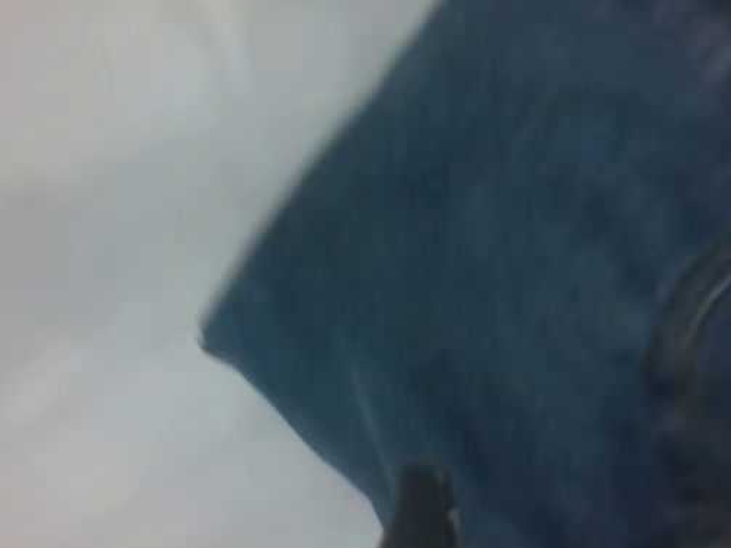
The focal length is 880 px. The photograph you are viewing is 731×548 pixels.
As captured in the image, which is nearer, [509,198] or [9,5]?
[509,198]

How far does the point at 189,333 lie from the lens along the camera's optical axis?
38.8 cm

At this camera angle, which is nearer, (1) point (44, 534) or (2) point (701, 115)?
(2) point (701, 115)

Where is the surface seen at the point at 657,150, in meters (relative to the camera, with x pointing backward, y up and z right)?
(-0.329, 0.045, 0.107)

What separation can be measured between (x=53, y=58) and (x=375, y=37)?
0.17 m

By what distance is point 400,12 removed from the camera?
35.6 centimetres

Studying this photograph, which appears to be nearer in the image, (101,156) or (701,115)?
(701,115)

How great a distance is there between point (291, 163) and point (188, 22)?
8.5 cm

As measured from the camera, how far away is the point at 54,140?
428 mm

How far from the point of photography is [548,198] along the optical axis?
340mm

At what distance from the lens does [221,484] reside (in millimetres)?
372

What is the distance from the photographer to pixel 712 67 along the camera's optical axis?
32.1 centimetres

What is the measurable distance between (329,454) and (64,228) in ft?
0.56

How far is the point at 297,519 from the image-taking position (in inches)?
14.14

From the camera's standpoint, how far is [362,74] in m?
0.36

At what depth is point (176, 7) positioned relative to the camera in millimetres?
400

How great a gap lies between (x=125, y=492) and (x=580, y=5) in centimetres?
27.7

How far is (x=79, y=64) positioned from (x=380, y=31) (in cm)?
15.6

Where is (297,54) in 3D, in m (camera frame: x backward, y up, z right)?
(-0.375, 0.093, -0.029)

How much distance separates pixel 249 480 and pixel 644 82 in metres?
0.22

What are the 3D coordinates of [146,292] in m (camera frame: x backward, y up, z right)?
(-0.398, -0.009, -0.099)
